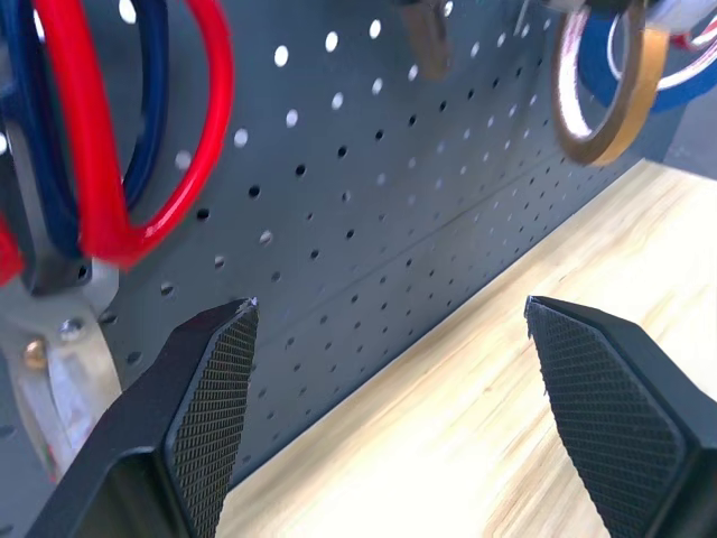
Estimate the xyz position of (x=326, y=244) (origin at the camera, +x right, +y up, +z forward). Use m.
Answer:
(-0.016, 0.013, 0.218)

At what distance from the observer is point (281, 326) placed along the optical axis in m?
0.229

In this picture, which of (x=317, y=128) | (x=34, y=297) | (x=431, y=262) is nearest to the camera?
(x=34, y=297)

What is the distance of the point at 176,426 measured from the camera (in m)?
0.061

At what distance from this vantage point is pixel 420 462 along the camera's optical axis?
0.911ft

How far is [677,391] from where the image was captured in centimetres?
6.5

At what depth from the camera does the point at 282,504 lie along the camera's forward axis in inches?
10.42

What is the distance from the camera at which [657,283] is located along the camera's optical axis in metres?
0.378

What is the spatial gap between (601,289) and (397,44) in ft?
0.964

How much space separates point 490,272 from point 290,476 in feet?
0.738

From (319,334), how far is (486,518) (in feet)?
0.469

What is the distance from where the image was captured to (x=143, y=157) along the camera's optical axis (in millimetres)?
119

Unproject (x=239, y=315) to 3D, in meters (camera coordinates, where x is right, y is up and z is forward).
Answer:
(-0.025, -0.009, 0.094)

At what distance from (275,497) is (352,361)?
95mm

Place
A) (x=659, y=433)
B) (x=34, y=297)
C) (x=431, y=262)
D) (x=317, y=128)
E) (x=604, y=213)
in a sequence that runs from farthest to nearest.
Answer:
(x=604, y=213)
(x=431, y=262)
(x=317, y=128)
(x=34, y=297)
(x=659, y=433)

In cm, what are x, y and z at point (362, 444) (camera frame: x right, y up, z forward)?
(0.3, -11.4, 28.8)

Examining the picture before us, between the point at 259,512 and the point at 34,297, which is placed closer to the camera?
the point at 34,297

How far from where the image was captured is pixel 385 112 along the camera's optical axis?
199mm

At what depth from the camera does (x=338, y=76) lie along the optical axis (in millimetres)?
172

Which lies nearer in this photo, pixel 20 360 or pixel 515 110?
pixel 20 360

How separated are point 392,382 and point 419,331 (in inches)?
1.80

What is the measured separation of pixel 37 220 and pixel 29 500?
5.67 inches

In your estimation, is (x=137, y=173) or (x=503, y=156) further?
(x=503, y=156)
